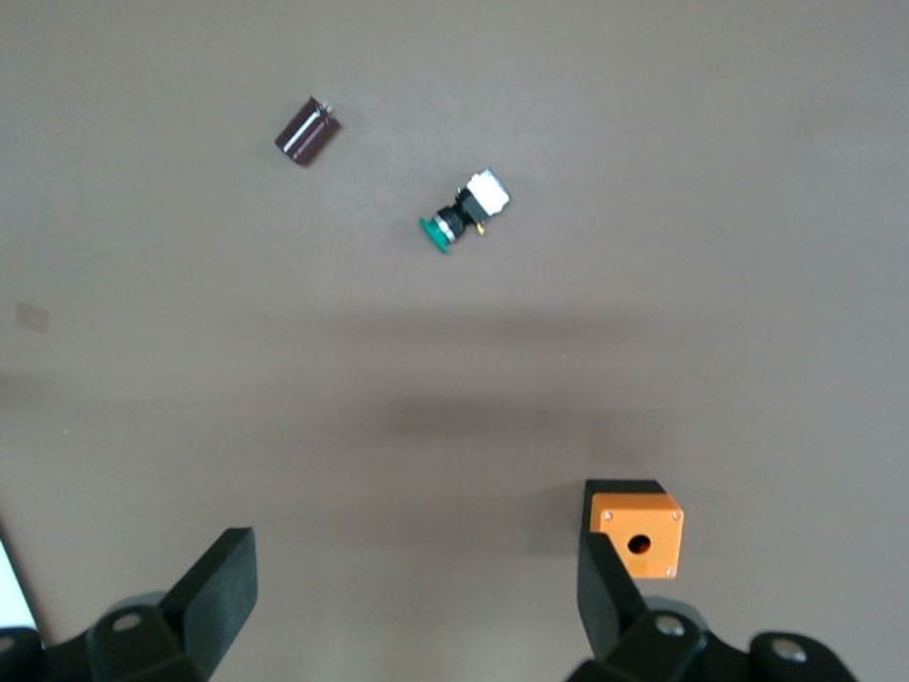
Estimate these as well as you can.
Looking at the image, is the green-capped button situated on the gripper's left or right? right
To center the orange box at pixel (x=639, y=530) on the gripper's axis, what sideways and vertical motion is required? 18.5 centimetres to the right and 15.6 centimetres down
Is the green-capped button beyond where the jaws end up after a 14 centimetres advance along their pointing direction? yep
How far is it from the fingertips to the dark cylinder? 40.4 centimetres
